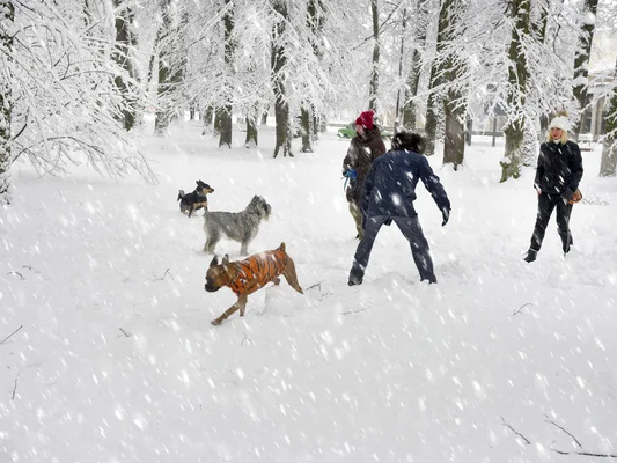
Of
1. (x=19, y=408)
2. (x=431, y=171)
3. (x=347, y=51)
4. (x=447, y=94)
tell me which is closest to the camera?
(x=19, y=408)

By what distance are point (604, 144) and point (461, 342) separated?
13840 millimetres

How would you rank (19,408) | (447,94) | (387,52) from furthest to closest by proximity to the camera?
(387,52) → (447,94) → (19,408)

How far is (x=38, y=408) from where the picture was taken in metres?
3.54

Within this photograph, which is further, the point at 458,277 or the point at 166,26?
the point at 166,26

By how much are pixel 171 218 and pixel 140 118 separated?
13970 mm

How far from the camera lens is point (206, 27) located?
17520mm

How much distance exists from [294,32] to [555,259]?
13297mm

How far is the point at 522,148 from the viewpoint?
16.1 m

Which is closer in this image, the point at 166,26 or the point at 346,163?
the point at 346,163

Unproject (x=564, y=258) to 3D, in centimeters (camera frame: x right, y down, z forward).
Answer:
(368, 39, 694)

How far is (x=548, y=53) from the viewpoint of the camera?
46.9 ft

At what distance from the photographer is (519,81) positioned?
12.7m

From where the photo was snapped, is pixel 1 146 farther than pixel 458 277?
Yes

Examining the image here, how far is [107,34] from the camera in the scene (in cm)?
881

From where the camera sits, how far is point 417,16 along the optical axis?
66.6ft

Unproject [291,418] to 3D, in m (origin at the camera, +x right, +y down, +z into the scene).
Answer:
(-0.13, 1.35, 3.48)

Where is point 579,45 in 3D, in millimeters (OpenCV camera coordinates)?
(8710, -5974, 15513)

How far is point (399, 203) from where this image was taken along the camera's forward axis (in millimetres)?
5624

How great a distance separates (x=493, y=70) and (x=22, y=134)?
1121 centimetres

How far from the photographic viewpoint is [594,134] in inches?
1493

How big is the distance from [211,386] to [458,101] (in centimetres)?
1349

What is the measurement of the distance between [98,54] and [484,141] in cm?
3225
